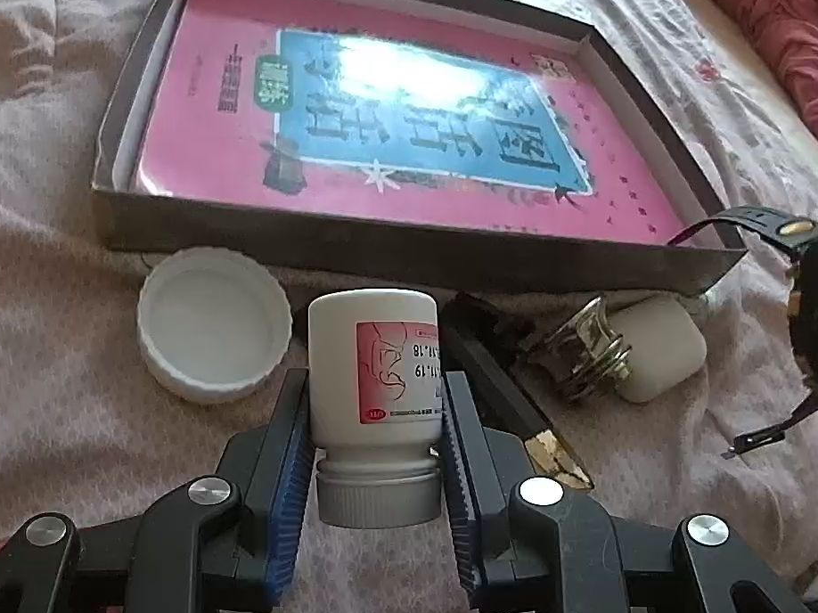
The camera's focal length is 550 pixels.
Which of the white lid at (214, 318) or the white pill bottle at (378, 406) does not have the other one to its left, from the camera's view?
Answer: the white lid
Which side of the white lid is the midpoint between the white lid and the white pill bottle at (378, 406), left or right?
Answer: right
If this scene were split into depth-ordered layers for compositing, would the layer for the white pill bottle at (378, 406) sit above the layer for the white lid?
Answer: yes
